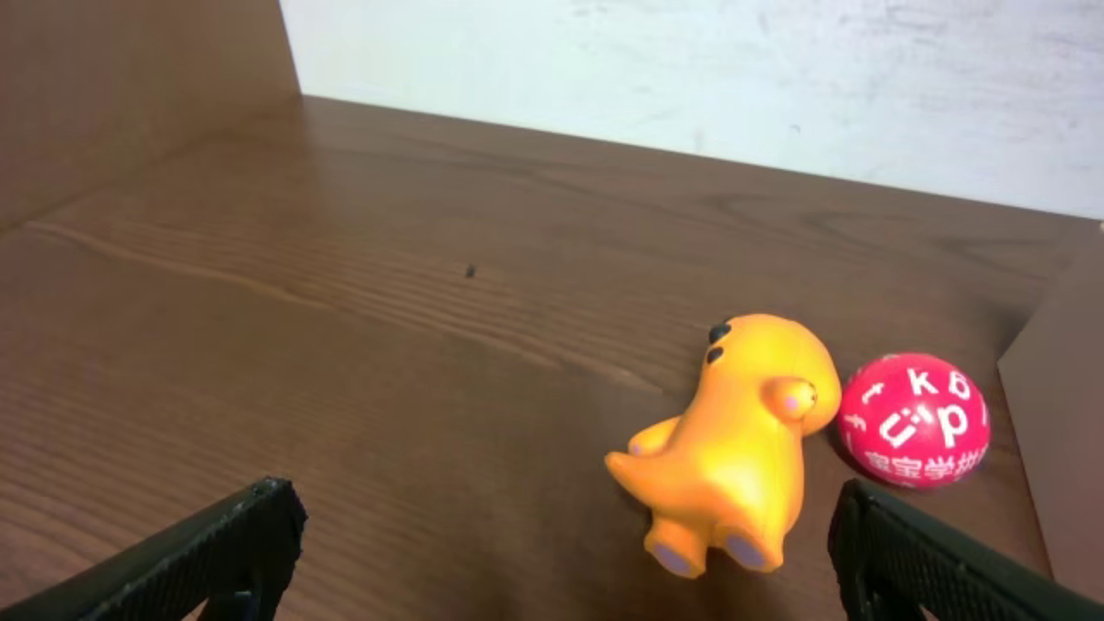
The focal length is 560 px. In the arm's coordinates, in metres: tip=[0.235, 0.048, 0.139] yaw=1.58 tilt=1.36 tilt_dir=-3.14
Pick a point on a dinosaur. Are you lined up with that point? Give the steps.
Dinosaur: pixel (733, 439)
Going straight down, the gripper lands: below the image
Error right in the image ≈ 0.074 m
Error up in the image ≈ 0.087 m
Image right, in the arm's axes = (cos(yaw), sin(yaw)) = (cos(1.58), sin(1.58)) = (-0.009, 1.000)
Image up, in the arm's axes = (-sin(yaw), cos(yaw)) = (-1.000, -0.009)
Move = error right × image right + error up × image up = 0.074 × (-0.009, 1.000) + 0.087 × (-1.000, -0.009) = (-0.088, 0.073) m
New position = tip + move = (0.235, 0.048) + (-0.088, 0.073) = (0.147, 0.121) m
Length of the move = √((-0.088)² + 0.073²) = 0.114 m
Lined up (within 0.02 m)? 0.114 ≥ 0.02, so no
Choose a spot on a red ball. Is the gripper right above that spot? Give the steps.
Red ball: pixel (913, 420)
Going straight down, the gripper lands: below the image
Error right in the image ≈ 0.162 m
Error up in the image ≈ 0.110 m
Image right, in the arm's axes = (cos(yaw), sin(yaw)) = (cos(1.58), sin(1.58)) = (-0.009, 1.000)
Image up, in the arm's axes = (-sin(yaw), cos(yaw)) = (-1.000, -0.009)
Move = error right × image right + error up × image up = 0.162 × (-0.009, 1.000) + 0.110 × (-1.000, -0.009) = (-0.111, 0.161) m
New position = tip + move = (0.235, 0.048) + (-0.111, 0.161) = (0.124, 0.209) m
Length of the move = √((-0.111)² + 0.161²) = 0.196 m
Lined up (within 0.02 m)? 0.196 ≥ 0.02, so no
